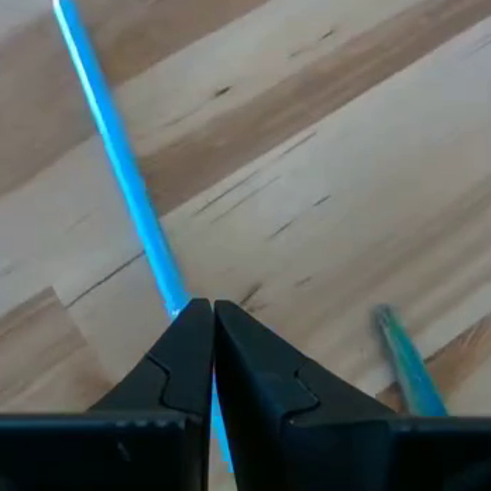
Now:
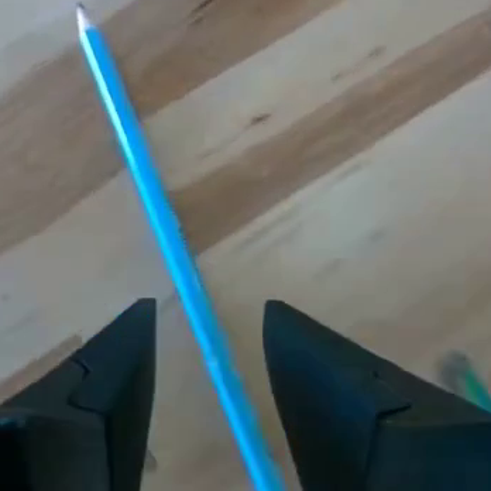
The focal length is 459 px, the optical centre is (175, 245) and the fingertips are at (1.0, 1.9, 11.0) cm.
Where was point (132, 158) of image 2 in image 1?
[103, 126]
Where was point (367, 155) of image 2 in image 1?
[316, 130]
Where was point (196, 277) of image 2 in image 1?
[161, 236]
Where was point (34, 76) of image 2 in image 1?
[8, 41]
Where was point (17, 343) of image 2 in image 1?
out of view
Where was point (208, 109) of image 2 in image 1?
[174, 80]
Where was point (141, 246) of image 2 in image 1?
[111, 207]
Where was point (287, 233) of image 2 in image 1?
[243, 198]
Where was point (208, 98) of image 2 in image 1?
[174, 69]
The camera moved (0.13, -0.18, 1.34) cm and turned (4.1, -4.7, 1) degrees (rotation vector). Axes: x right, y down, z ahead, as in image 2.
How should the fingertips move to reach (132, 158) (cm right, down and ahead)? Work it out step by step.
Match in image 1: (103, 126)
Lens distortion: small
Without the rotation = (103, 126) rotated by (-4.1, 4.7, -1) degrees = (140, 162)
Parallax in x = 140 - 132 = 8 px, too small to triangulate
Depth ≈ 13.8 cm
Right of the camera = (x - centre x) * depth / focal length = (132 - 175) * 13.8 / 459 = -1.3 cm
Down from the camera = (y - centre y) * depth / focal length = (158 - 245) * 13.8 / 459 = -2.6 cm
From the fingertips = (right, down, depth) - fingertips = (-1.3, -2.6, 13.8) - (1.0, 1.9, 11.0) = (-2.3, -4.5, 2.8) cm
Between the fingers? no
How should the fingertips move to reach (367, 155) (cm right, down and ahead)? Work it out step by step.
Match in image 1: (316, 130)
Lens distortion: small, but the parallax is too slight for a reliable depth
Depth ≈ 13.9 cm
Right of the camera = (x - centre x) * depth / focal length = (367 - 175) * 13.9 / 459 = 5.8 cm
Down from the camera = (y - centre y) * depth / focal length = (155 - 245) * 13.9 / 459 = -2.7 cm
From the fingertips = (right, down, depth) - fingertips = (5.8, -2.7, 13.9) - (1.0, 1.9, 11.0) = (4.8, -4.6, 2.9) cm
Between the fingers? no
